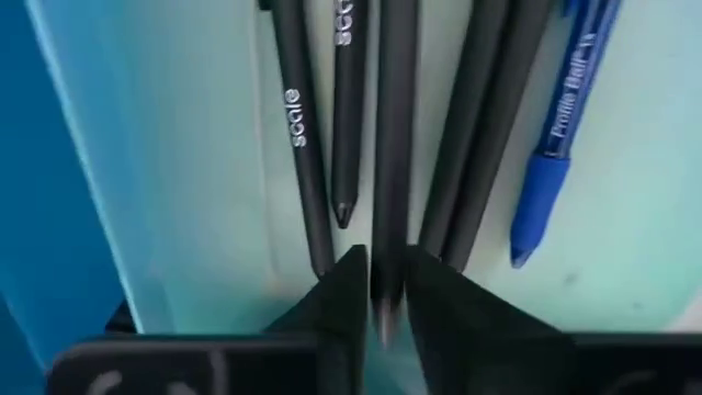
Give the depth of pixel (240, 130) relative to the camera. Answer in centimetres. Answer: The depth is 12.7 cm.
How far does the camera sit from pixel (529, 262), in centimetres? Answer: 13.3 cm, roughly.
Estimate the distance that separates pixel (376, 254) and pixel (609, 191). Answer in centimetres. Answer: Straight line: 8.5 cm.
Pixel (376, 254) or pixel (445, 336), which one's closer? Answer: The nearer one is pixel (445, 336).
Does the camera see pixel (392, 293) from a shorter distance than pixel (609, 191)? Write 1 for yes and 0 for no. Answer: 1
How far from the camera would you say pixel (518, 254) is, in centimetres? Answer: 12.5 cm or so.
